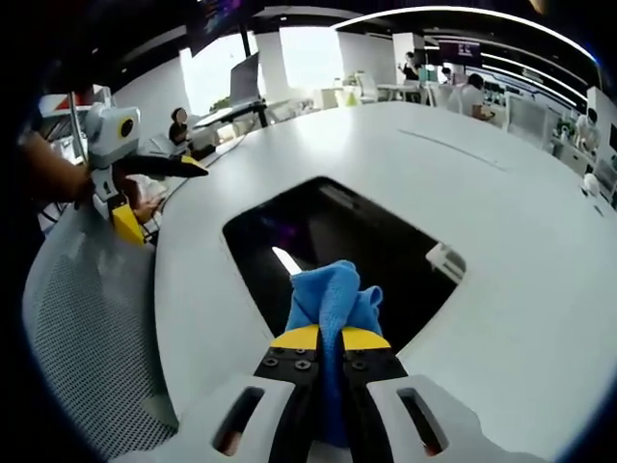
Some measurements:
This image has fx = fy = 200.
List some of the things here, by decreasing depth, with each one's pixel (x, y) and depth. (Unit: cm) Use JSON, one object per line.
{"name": "white office chair", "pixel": [369, 94], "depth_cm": 290.9}
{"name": "white office chair", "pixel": [439, 95], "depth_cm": 145.1}
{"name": "white office chair", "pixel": [456, 93], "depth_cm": 126.8}
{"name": "laptop", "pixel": [244, 87], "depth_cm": 70.3}
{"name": "black glass panel", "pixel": [319, 222], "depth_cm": 21.3}

